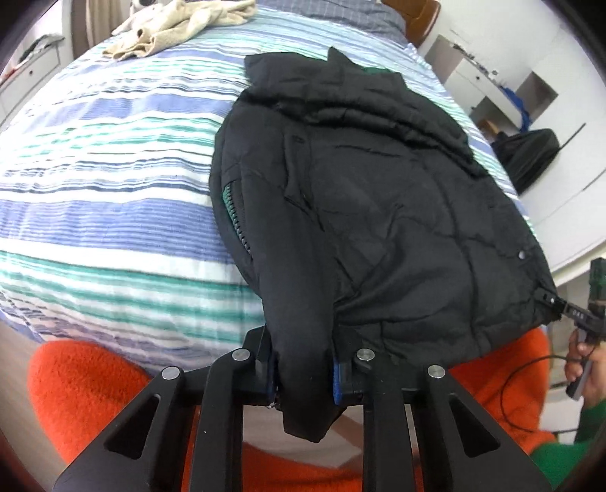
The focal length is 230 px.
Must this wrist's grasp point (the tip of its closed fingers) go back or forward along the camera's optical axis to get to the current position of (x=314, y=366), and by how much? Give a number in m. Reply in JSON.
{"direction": "back", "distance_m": 0.042}

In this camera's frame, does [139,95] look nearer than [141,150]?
No

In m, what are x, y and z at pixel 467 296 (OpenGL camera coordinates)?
(0.152, -0.041, -0.173)

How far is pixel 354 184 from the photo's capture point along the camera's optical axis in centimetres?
19.9

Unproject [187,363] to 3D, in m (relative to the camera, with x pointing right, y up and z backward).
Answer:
(-0.088, -0.087, -0.153)

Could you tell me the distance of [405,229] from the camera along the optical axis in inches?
7.38

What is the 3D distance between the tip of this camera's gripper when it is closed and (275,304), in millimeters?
29

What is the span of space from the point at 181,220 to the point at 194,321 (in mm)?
81

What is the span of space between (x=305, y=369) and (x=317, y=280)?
49 mm

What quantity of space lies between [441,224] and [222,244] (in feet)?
0.666

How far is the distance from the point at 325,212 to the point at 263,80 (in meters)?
0.208

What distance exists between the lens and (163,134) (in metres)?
0.208

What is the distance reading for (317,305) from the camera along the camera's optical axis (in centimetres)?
11.0

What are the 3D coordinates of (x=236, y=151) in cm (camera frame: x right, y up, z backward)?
(-5.4, 8.5, -18.0)

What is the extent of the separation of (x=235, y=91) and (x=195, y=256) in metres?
0.261

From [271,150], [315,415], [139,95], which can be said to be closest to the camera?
[315,415]

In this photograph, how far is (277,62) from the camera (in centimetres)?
25.0

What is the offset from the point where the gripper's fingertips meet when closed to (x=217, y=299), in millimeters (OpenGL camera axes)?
(-58, 1, -26)

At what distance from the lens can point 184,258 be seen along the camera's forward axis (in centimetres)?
15.9

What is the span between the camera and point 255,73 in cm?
26.1

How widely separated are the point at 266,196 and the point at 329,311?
0.086 meters

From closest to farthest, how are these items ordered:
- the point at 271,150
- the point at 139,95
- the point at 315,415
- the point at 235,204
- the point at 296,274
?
the point at 315,415, the point at 296,274, the point at 235,204, the point at 271,150, the point at 139,95

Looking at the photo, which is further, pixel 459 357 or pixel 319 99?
pixel 319 99

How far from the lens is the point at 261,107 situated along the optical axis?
23.1 cm

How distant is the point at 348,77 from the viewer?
10.13 inches

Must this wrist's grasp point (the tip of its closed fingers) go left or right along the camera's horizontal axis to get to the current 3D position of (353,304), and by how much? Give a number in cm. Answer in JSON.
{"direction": "right", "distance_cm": 3.5}

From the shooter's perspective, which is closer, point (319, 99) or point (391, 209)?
point (391, 209)
